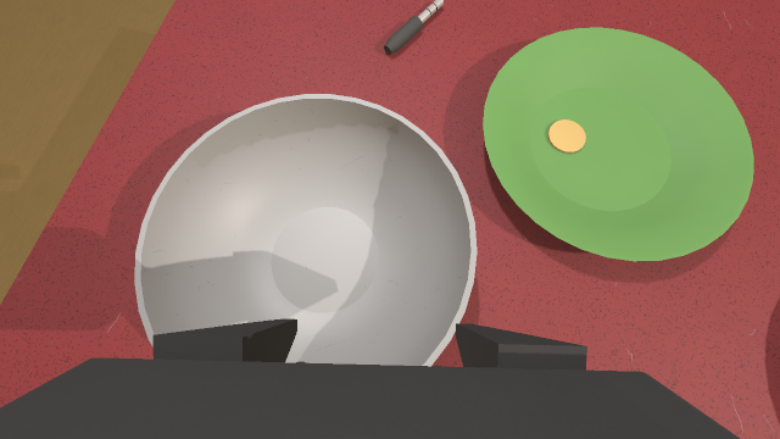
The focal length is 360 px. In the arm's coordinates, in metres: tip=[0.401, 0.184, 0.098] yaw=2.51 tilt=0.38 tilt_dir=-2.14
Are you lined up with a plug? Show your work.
Plug: pixel (410, 28)
Where the gripper would land: (381, 329)
Gap right in the image ≈ 0.015 m
Gap up in the image ≈ 0.218 m
Image right, in the arm's axes = (cos(yaw), sin(yaw)) = (cos(2.51), sin(2.51)) = (-0.807, 0.590)
Image up, in the arm's axes = (-sin(yaw), cos(yaw)) = (-0.590, -0.807)
Move = gap right * image right + gap up * image up = 0.015 * (-0.807, 0.590) + 0.218 * (-0.590, -0.807) = (-0.141, -0.167) m
Target = tip + move = (0.401, 0.184) + (-0.141, -0.167) = (0.260, 0.017) m
Distance to move = sqrt((-0.141)^2 + (-0.167)^2) = 0.219 m
Lined up (within 0.02 m)? 0.219 >= 0.02, so no
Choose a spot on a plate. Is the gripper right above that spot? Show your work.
Plate: pixel (634, 153)
Where the gripper would land: (381, 329)
Gap right in the image ≈ 0.170 m
Gap up in the image ≈ 0.120 m
Image right, in the arm's axes = (cos(yaw), sin(yaw)) = (cos(2.51), sin(2.51)) = (-0.807, 0.590)
Image up, in the arm's axes = (-sin(yaw), cos(yaw)) = (-0.590, -0.807)
Move = gap right * image right + gap up * image up = 0.170 * (-0.807, 0.590) + 0.120 * (-0.590, -0.807) = (-0.208, 0.003) m
Target = tip + move = (0.401, 0.184) + (-0.208, 0.003) = (0.193, 0.187) m
Distance to move = sqrt((-0.208)^2 + 0.003^2) = 0.208 m
Lined up (within 0.02 m)? 0.208 >= 0.02, so no
